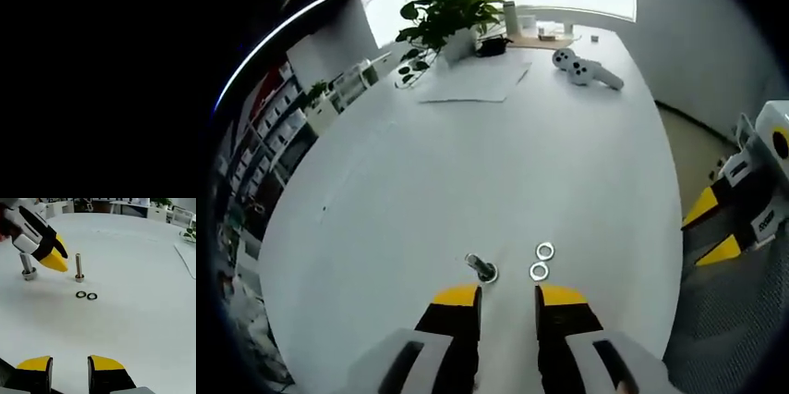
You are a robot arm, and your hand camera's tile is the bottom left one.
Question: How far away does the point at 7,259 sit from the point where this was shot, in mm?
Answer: It's about 387 mm away.

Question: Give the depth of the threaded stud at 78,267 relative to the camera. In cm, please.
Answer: It's 27.3 cm away.

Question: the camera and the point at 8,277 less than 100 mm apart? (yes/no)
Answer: No.

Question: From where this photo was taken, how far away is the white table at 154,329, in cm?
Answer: 20.4 cm or so.

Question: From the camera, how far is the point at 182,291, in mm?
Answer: I'd say 278 mm.

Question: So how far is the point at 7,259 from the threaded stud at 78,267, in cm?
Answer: roughly 29.8 cm

